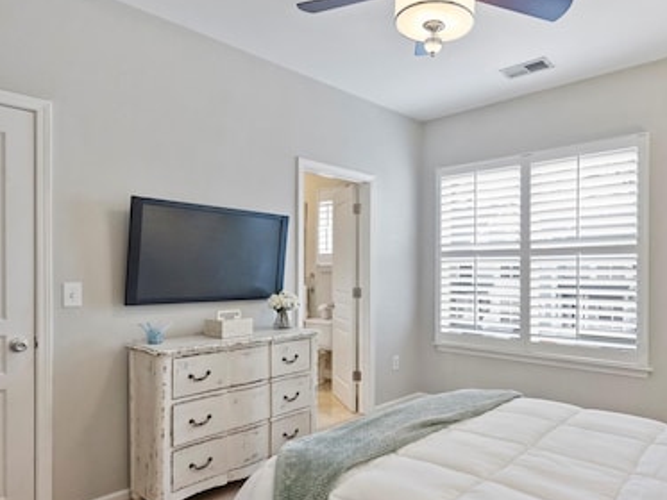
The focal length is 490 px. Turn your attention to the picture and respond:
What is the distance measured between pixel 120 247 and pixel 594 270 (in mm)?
3220

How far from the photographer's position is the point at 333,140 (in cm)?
410

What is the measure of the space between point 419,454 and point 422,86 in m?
3.08

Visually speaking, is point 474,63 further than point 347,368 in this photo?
No

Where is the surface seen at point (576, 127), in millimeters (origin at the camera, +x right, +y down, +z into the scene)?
(1924, -963, 3691)

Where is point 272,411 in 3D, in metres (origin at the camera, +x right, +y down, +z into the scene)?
(-0.36, 1.03, 3.14)

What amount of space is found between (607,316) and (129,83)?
11.6 ft

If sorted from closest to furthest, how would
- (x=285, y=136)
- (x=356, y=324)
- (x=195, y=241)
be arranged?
(x=195, y=241) → (x=285, y=136) → (x=356, y=324)

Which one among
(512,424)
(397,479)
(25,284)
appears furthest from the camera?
(25,284)

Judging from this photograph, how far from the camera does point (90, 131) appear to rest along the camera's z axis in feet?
9.47

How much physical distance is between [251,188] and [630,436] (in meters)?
2.74

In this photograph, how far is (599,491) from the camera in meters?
1.35

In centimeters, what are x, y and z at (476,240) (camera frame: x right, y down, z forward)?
(131, -9, 433)

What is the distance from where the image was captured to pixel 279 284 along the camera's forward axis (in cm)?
365

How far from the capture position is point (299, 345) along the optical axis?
3.30 meters

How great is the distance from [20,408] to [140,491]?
756 millimetres

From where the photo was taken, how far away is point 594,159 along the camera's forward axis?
3.54 meters

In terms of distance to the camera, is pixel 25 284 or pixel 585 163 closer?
pixel 25 284

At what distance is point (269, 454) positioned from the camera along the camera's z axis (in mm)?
3127

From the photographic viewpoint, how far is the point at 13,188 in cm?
264

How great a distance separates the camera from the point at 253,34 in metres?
3.28

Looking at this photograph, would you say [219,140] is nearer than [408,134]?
Yes

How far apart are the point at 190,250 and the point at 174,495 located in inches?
54.2
